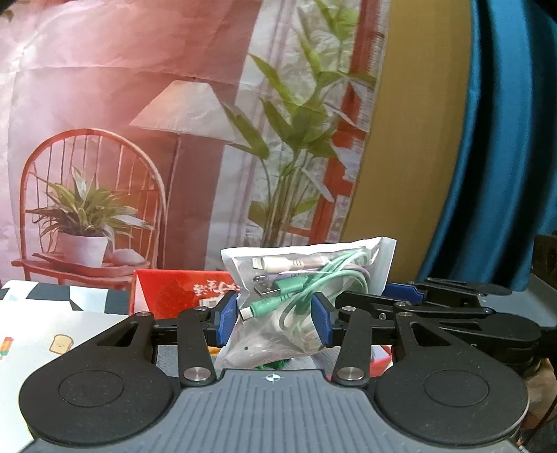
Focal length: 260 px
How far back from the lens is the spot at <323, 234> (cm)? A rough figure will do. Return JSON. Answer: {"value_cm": 76}
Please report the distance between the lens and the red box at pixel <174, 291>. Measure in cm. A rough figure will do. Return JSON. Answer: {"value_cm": 37}
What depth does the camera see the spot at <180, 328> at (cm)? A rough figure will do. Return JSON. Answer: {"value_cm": 8}
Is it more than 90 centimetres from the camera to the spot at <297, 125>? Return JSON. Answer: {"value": false}
